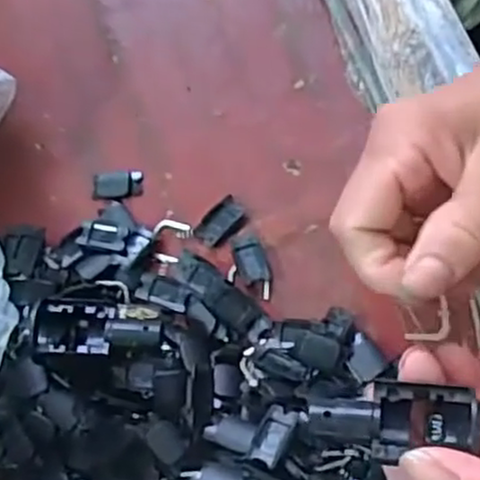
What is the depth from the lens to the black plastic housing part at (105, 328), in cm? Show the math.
Edges: (32, 326), (163, 330)
True size across the line of sight ~ 5.4 cm
Size in the image = sqrt((163 - 32)**2 + (330 - 326)**2) = 131 px
Focal length ~ 710 px
Distance from the camera = focal length * true size / size in the image = 710 * 5.4 / 131 = 29.3 cm
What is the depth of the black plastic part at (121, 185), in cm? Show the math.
Edges: (92, 187), (143, 185)
True size across the line of sight ~ 2.4 cm
Size in the image = sqrt((143 - 92)**2 + (187 - 185)**2) = 51 px
Distance from the camera = focal length * true size / size in the image = 710 * 2.4 / 51 = 33.4 cm
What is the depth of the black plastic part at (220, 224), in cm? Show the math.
Edges: (197, 240), (242, 205)
True size across the line of sight ~ 2.6 cm
Size in the image = sqrt((242 - 197)**2 + (240 - 205)**2) = 57 px
Distance from the camera = focal length * true size / size in the image = 710 * 2.6 / 57 = 32.4 cm
